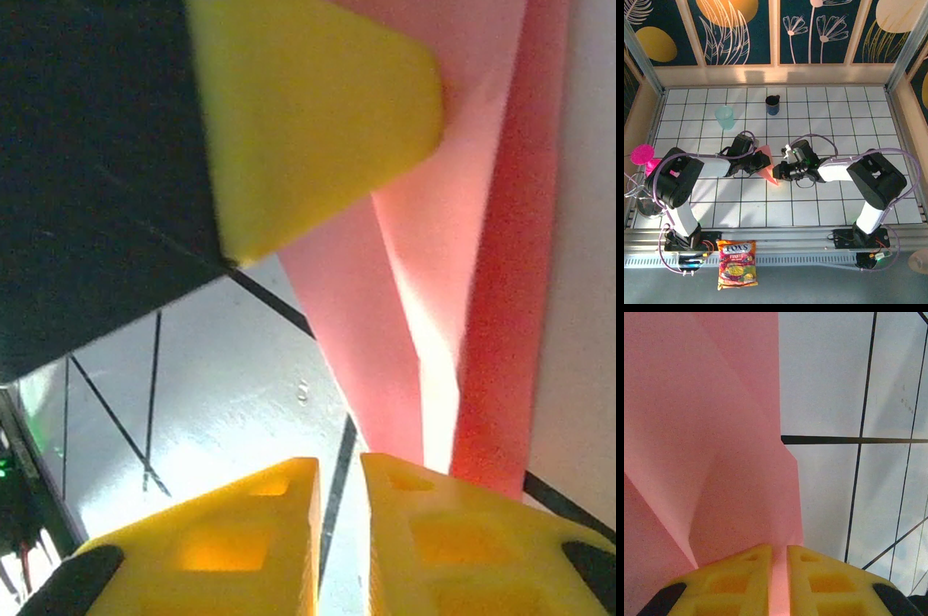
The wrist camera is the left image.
What move in the gripper's own frame would carry the fingertips to the paper @ (471, 209)?
a. right: 23 millimetres, down: 38 millimetres, forward: 26 millimetres b. left: 23 millimetres, down: 38 millimetres, forward: 26 millimetres c. left: 23 millimetres, up: 38 millimetres, forward: 26 millimetres d. right: 23 millimetres, up: 38 millimetres, forward: 26 millimetres

d

